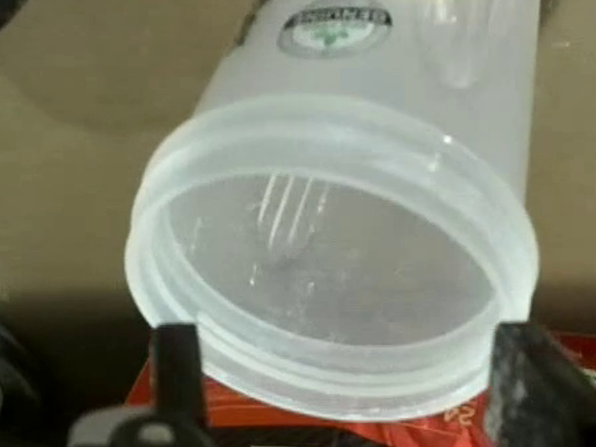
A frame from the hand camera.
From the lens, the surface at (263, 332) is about 259 mm away.
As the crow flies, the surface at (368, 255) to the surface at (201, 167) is 81 mm.
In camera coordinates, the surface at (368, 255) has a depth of 263 mm.
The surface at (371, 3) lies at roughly 222 mm from the camera.
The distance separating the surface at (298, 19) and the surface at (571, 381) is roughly 107 mm.
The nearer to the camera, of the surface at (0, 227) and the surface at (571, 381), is the surface at (571, 381).
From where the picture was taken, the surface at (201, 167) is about 195 mm away.
